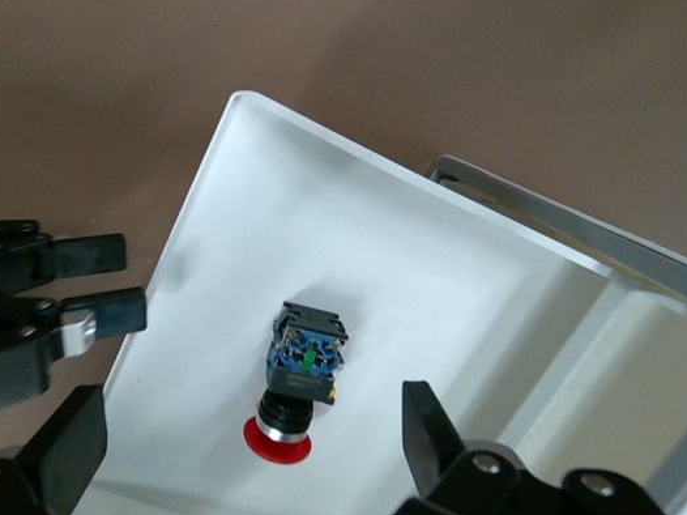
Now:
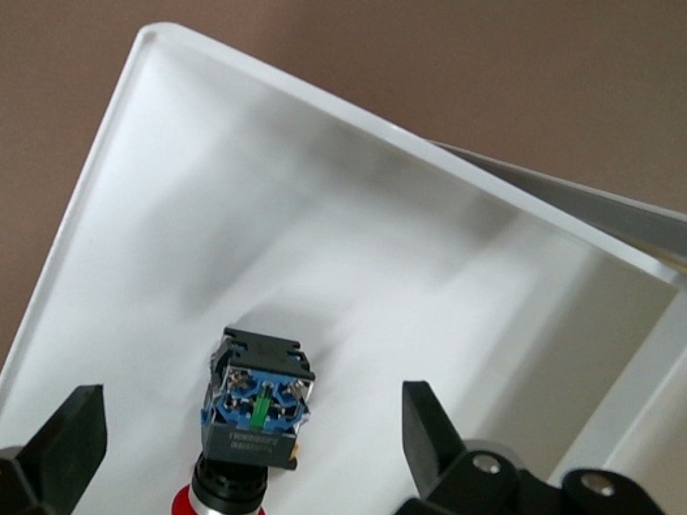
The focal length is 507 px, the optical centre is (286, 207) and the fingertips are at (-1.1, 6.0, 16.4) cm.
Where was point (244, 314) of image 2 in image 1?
[298, 292]
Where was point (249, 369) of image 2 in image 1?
[302, 329]
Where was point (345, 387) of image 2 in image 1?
[372, 346]
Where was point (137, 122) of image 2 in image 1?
[227, 155]
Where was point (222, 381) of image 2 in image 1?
[282, 337]
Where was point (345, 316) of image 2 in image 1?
[374, 296]
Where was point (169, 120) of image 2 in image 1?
[249, 154]
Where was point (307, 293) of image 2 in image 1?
[346, 278]
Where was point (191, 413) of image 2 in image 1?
[259, 362]
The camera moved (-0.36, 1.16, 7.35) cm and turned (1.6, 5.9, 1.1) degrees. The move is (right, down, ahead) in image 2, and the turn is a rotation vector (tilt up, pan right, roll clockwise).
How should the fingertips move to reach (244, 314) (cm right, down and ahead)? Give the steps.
In image 1: (298, 292)
Lens distortion: small
With the camera's turn undone = (298, 292) rotated by (-1.6, -5.9, -1.1) degrees = (247, 307)
Parallax in y = 307 - 314 = -7 px, too small to triangulate
Depth ≈ 20.6 cm
Right of the camera = (x - centre x) * depth / focal length = (244 - 286) * 20.6 / 507 = -1.7 cm
Down from the camera = (y - centre y) * depth / focal length = (314 - 207) * 20.6 / 507 = 4.3 cm
From the fingertips = (right, down, depth) - fingertips = (-1.7, 4.3, 20.6) - (-1.1, 6.0, 16.4) = (-0.6, -1.7, 4.2) cm
Between the fingers? no
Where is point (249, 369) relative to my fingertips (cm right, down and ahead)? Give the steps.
In image 1: (302, 329)
Lens distortion: small
With the camera's turn undone = (302, 329) rotated by (-1.6, -5.9, -1.1) degrees = (252, 345)
Parallax in y = 345 - 369 = -24 px
Pixels from centre = 345 - 207 = 138 px
Depth = (focal length * move down - pixels from centre * move ahead) / parallax = (507 * 1.16 - 138 * 7.35) / (-24) = (588.12 - 1014.3) / (-24) = -426.18 / (-24) = 17.8 cm
Right of the camera = (x - centre x) * depth / focal length = (249 - 286) * 17.8 / 507 = -1.3 cm
Down from the camera = (y - centre y) * depth / focal length = (369 - 207) * 17.8 / 507 = 5.7 cm
From the fingertips = (right, down, depth) - fingertips = (-1.3, 5.7, 17.8) - (-1.1, 6.0, 16.4) = (-0.2, -0.3, 1.4) cm
Between the fingers? maybe
